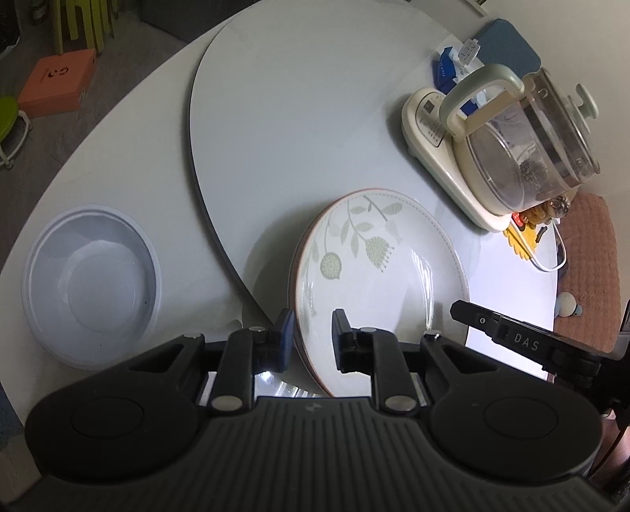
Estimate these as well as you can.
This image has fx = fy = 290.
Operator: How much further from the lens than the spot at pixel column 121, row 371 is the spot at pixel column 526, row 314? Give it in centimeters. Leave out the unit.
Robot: 33.9
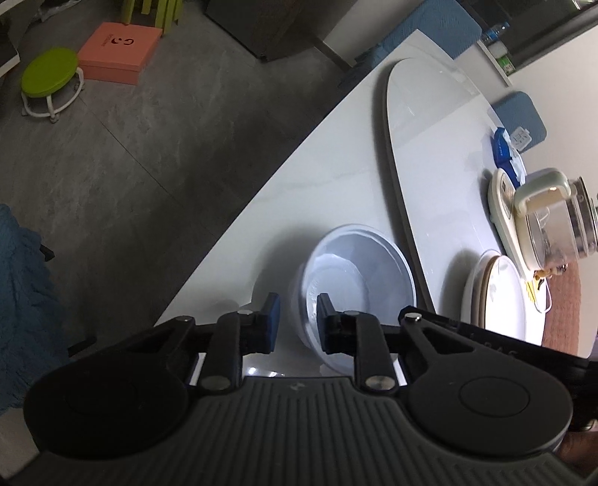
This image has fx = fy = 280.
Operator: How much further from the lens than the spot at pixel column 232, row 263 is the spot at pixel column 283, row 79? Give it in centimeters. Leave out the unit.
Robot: 114.2
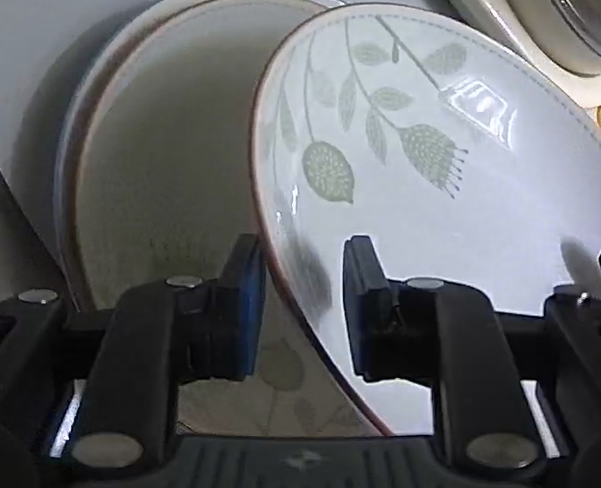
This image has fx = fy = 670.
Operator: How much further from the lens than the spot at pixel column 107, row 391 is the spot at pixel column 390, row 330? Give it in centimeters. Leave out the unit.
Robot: 3.7
